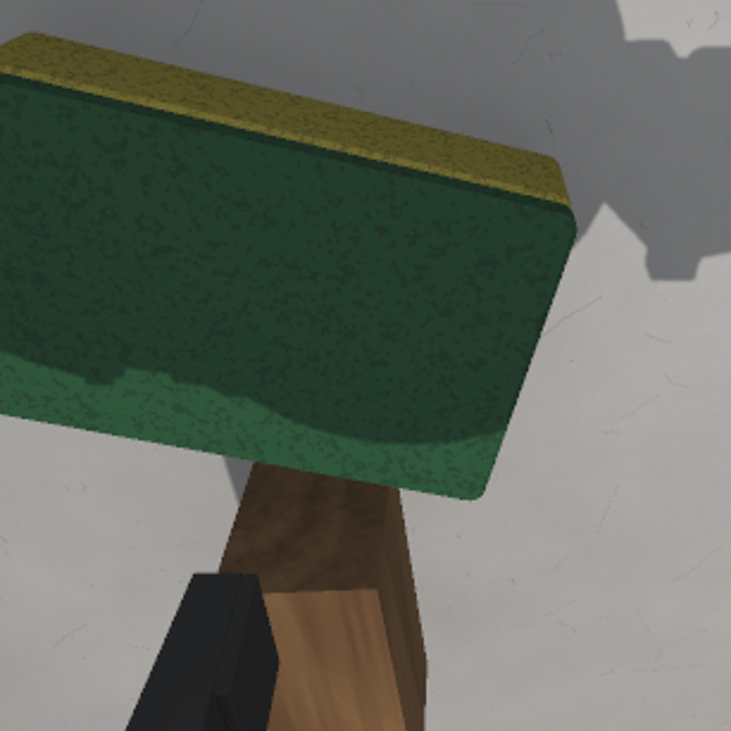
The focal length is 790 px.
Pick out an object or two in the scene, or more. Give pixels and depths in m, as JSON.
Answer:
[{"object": "block", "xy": [336, 636], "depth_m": 0.157}, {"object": "sponge", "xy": [244, 265], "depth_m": 0.126}]

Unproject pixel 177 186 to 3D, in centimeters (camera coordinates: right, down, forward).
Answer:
(-2.7, -2.6, 12.0)

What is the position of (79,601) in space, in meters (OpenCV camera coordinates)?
(-0.076, 0.064, 0.222)

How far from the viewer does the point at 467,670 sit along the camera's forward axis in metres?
0.225

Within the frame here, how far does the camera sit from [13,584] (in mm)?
220

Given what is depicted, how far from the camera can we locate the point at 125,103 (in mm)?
118

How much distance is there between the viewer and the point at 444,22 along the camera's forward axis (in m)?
0.129

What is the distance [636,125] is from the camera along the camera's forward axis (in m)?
0.134

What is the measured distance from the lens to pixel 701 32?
12.5cm

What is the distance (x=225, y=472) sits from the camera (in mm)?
190

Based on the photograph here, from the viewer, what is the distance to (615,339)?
15.9cm

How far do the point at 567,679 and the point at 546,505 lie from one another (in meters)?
0.070
